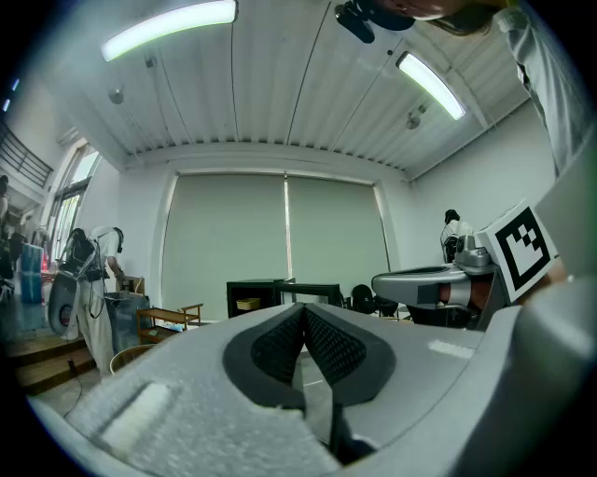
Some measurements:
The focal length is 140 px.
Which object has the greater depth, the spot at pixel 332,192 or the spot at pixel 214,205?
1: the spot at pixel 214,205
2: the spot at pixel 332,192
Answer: 2
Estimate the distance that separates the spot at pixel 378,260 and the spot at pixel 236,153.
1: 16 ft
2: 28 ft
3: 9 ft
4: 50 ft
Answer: 3
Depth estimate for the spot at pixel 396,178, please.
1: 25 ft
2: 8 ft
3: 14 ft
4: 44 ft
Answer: 2
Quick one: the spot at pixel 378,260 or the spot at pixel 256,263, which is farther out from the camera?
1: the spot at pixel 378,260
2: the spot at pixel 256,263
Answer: 1
